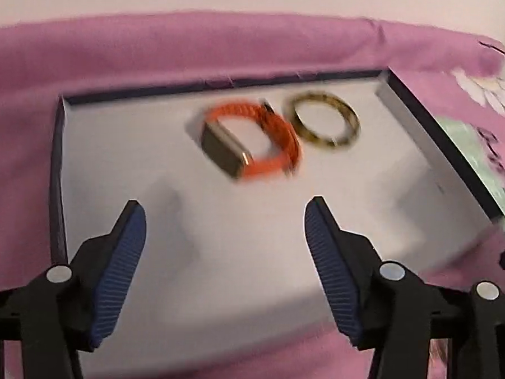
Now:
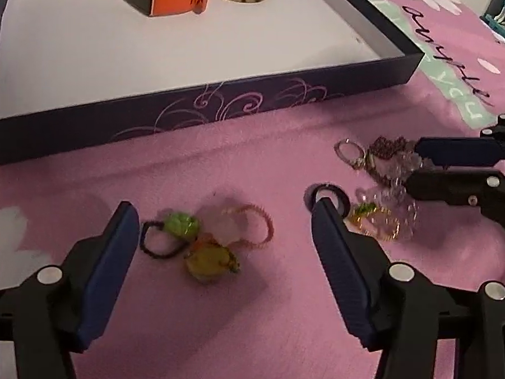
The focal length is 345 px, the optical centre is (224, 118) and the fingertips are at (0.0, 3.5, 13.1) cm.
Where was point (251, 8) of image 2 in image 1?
[340, 156]
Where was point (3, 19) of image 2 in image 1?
[63, 181]
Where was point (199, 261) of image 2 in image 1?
out of view
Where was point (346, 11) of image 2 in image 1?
[431, 152]
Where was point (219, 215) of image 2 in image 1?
out of view
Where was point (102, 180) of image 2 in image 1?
out of view
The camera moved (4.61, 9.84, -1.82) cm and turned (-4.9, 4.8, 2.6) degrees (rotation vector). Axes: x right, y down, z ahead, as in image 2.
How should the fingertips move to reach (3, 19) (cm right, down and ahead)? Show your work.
Same point in image 1: (63, 181)
Lens distortion: too large to triangulate
Depth ≈ 20.5 cm
Right of the camera ≈ -16.0 cm
Down from the camera ≈ -7.2 cm
Offset = (right, down, depth) − fingertips = (-16.0, -7.2, 20.5) − (0.0, 3.5, 13.1) = (-16.0, -10.7, 7.4) cm
Would the fingertips close on that exact spot? no
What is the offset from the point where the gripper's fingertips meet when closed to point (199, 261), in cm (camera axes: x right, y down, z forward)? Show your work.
Same point in image 1: out of view, so can't triangulate
Depth ≈ 13.0 cm
Right of the camera ≈ -1.0 cm
Down from the camera ≈ 5.7 cm
Offset = (right, down, depth) − fingertips = (-1.0, 5.7, 13.0) − (0.0, 3.5, 13.1) = (-1.0, 2.2, -0.1) cm
Would the fingertips close on that exact spot? no
